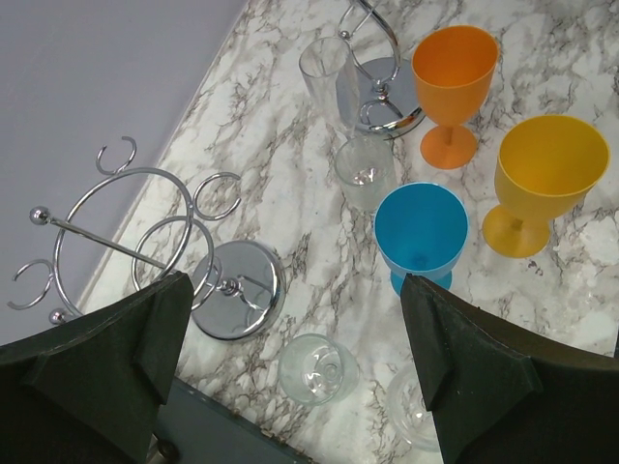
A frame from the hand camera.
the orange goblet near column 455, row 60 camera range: 428 millimeters
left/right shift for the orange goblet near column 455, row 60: 169 millimeters to the right
